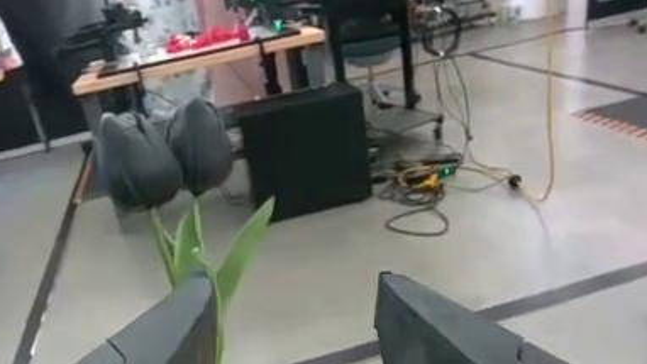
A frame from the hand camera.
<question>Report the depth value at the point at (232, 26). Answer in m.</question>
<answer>approximately 3.062 m</answer>
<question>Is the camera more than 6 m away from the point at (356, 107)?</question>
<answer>no</answer>
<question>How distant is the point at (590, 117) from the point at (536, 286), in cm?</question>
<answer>approximately 185.5 cm</answer>
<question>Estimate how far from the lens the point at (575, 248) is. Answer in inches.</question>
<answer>approximately 88.6 in</answer>
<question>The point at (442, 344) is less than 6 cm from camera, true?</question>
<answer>no</answer>
